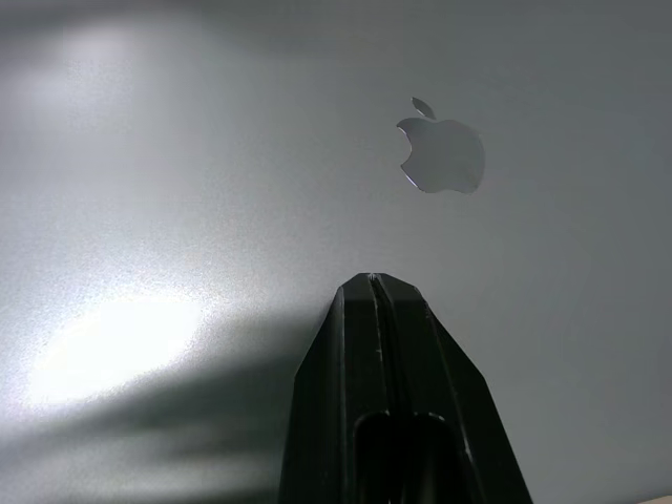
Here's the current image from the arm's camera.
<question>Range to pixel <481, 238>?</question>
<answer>It's roughly 4.5 inches from the lens.</answer>
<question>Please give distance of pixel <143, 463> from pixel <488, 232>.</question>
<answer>About 3.9 inches, straight-line.</answer>
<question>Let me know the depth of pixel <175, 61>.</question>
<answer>Looks like 4.6 inches.</answer>
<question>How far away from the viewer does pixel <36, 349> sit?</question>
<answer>About 3.5 inches.</answer>
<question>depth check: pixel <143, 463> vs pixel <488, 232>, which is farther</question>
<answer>It would be pixel <488, 232>.</answer>
